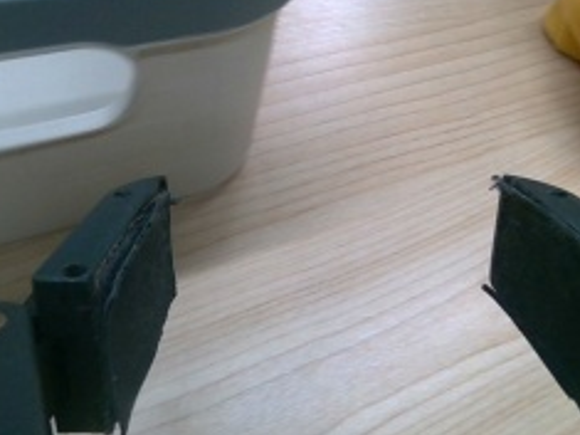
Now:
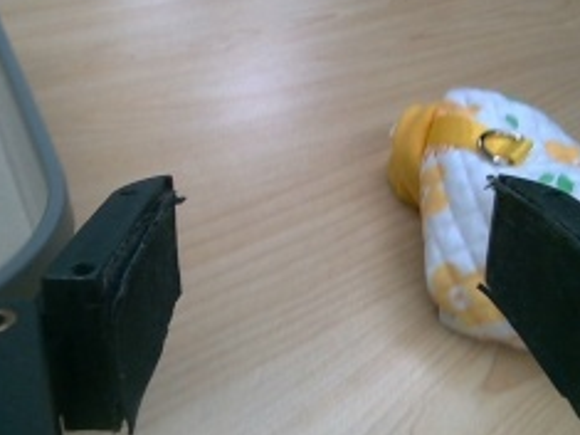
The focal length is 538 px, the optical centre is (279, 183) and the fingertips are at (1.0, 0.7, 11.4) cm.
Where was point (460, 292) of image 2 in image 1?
out of view
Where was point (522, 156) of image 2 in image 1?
out of view
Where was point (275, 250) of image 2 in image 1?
[432, 79]
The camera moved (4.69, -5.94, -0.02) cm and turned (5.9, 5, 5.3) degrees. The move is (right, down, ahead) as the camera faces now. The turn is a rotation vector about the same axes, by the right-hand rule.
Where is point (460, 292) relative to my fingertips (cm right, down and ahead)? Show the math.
Match in image 1: out of view, so can't triangulate
Estimated depth ≈ 21.5 cm
Right of the camera = (x − centre x) × depth ÷ focal length = (460 − 279) × 21.5 ÷ 538 = 7.2 cm
Down from the camera = (y − centre y) × depth ÷ focal length = (292 − 183) × 21.5 ÷ 538 = 4.4 cm
From the fingertips = (right, down, depth) − fingertips = (7.2, 4.4, 21.5) − (1.0, 0.7, 11.4) = (6.2, 3.7, 10.1) cm
Between the fingers? no
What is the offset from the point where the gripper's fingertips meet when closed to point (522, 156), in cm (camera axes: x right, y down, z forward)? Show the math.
Match in image 1: out of view, so can't triangulate
Estimated depth ≈ 22.8 cm
Right of the camera = (x − centre x) × depth ÷ focal length = (522 − 279) × 22.8 ÷ 538 = 10.3 cm
Down from the camera = (y − centre y) × depth ÷ focal length = (156 − 183) × 22.8 ÷ 538 = -1.1 cm
From the fingertips = (right, down, depth) − fingertips = (10.3, -1.1, 22.8) − (1.0, 0.7, 11.4) = (9.3, -1.8, 11.4) cm
Between the fingers? no
